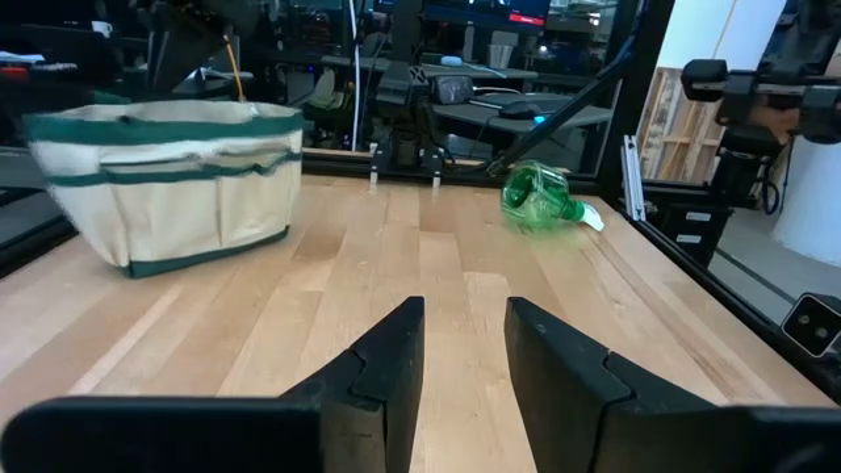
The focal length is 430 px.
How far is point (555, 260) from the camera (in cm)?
52.4
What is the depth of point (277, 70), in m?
2.749
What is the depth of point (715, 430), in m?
0.039
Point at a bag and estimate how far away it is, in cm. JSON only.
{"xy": [174, 172], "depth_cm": 38.4}
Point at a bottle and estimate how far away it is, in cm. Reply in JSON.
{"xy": [539, 204], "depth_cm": 59.6}
